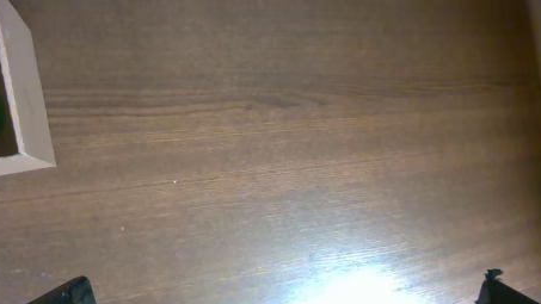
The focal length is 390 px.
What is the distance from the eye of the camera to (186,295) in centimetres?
39.8

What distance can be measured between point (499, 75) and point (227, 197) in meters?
0.441

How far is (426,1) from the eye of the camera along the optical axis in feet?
1.755

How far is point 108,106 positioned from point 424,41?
0.411 m

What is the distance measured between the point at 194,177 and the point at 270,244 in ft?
0.368

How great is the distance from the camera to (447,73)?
53.1 cm

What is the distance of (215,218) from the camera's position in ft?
1.364

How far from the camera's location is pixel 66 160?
1.251ft

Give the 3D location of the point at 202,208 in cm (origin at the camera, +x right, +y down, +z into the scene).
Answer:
(-7.1, 5.9, 41.3)

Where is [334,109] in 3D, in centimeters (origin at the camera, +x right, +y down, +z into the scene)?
(7.9, -5.2, 47.2)

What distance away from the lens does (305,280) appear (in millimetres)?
436

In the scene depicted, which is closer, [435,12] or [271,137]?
[271,137]

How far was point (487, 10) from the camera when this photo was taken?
22.38 inches

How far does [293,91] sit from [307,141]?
6.2 centimetres

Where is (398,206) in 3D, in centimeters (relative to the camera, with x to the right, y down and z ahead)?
(16.2, 6.9, 48.2)

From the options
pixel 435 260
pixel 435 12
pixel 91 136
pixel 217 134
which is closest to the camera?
pixel 91 136

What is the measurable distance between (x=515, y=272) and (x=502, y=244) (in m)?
0.045

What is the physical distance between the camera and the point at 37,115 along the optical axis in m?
0.346

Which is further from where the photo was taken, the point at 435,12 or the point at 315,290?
the point at 435,12

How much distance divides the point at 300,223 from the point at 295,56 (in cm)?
19.8

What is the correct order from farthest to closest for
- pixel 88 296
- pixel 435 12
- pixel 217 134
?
pixel 435 12 → pixel 217 134 → pixel 88 296

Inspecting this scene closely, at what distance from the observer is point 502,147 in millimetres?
545

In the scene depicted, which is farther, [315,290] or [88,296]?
[315,290]
